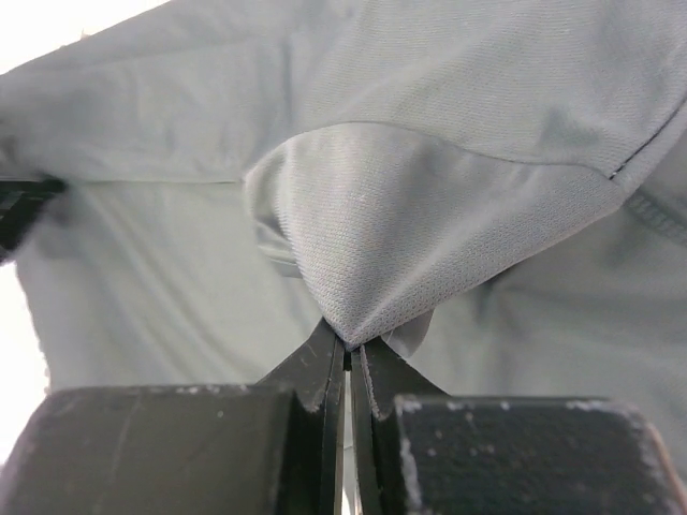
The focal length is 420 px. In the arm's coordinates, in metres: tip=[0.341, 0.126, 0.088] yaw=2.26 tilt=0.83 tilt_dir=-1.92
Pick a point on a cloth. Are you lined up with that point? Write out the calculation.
Cloth: pixel (468, 161)
Where the gripper would land if lowered vertically: (423, 274)
Gap right in the picture ≈ 0.023 m
Gap up in the picture ≈ 0.055 m
Picture right, in the arm's axes = (cos(yaw), sin(yaw)) = (cos(2.26), sin(2.26)) = (-0.636, 0.772)
Picture up, in the arm's axes = (-sin(yaw), cos(yaw)) = (-0.772, -0.636)
Move = gap right × picture right + gap up × picture up = 0.023 × (-0.636, 0.772) + 0.055 × (-0.772, -0.636) = (-0.057, -0.017) m
New position = tip + move = (0.341, 0.126) + (-0.057, -0.017) = (0.284, 0.109) m
Distance to move = √((-0.057)² + (-0.017)²) = 0.059 m
Lined up (within 0.02 m)? 0.059 ≥ 0.02, so no
